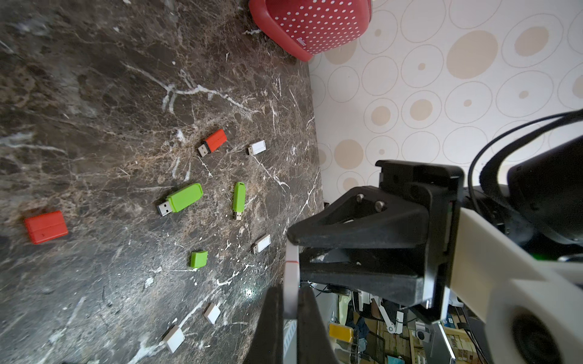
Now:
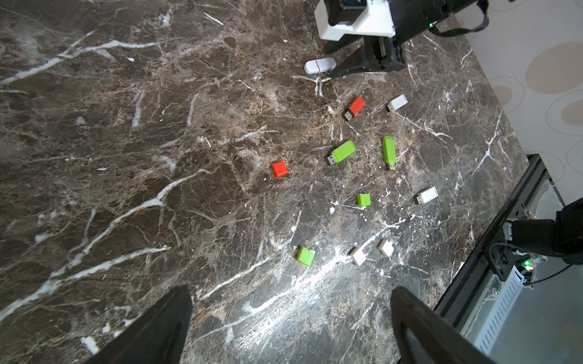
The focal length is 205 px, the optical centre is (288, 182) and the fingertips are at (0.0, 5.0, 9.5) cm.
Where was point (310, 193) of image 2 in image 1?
[114, 263]
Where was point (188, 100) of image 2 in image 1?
out of view
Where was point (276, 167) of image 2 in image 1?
[36, 224]
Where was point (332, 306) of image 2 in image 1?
out of view
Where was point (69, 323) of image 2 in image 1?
out of view
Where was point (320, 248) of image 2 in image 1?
[111, 350]
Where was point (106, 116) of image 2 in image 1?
out of view
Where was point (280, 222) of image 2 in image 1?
[20, 334]
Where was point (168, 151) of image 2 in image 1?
out of view
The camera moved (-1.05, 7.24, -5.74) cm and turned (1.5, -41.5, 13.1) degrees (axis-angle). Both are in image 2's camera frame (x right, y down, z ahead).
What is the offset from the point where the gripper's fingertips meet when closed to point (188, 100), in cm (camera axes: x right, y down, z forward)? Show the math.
Match in image 1: out of view, so can't triangulate
Depth ≈ 24.6 cm
Right of the camera ≈ -12.1 cm
Down from the camera ≈ -9.2 cm
Offset = (right, down, depth) - fingertips = (-12.1, -9.2, 24.6) - (0.0, 5.0, 9.5) = (-12.1, -14.2, 15.1) cm
Between the fingers? no
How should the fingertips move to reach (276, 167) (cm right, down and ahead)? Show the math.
Match in image 1: (36, 224)
Lens distortion: small
Without the rotation = (36, 224) rotated by (-1.5, 41.5, -13.1) degrees = (262, 237)
Disparity in y = 237 - 167 = 70 px
Pixels from centre = 237 - 182 = 55 px
Depth = (focal length · move down - pixels from centre · move ahead) / disparity = (205 · 7.24 - 55 · (-5.74)) / 70 = (1484.2 - (-315.7)) / 70 = 1799.9 / 70 = 25.7 cm
Right of the camera = (x - centre x) · depth / focal length = (276 - 288) · 25.7 / 205 = -1.5 cm
Down from the camera = (y - centre y) · depth / focal length = (167 - 182) · 25.7 / 205 = -1.9 cm
Offset = (right, down, depth) - fingertips = (-1.5, -1.9, 25.7) - (0.0, 5.0, 9.5) = (-1.5, -6.9, 16.2) cm
Between the fingers? no
